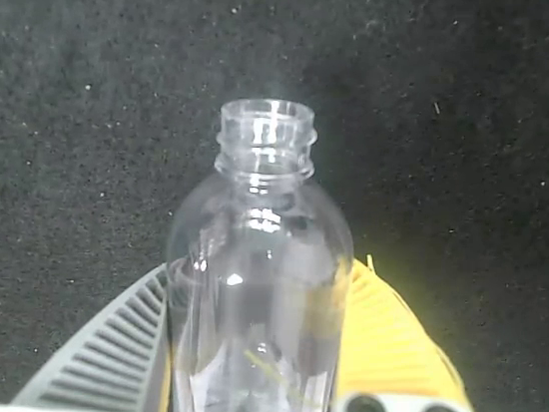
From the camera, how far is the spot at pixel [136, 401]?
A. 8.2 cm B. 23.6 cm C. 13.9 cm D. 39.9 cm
A
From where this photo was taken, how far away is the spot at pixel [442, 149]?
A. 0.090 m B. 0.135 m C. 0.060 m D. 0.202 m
B
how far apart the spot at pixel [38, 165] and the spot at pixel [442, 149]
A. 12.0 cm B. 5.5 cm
A
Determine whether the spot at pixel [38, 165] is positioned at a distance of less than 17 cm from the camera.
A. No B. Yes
B
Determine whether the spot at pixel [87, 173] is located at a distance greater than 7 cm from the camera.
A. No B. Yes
B
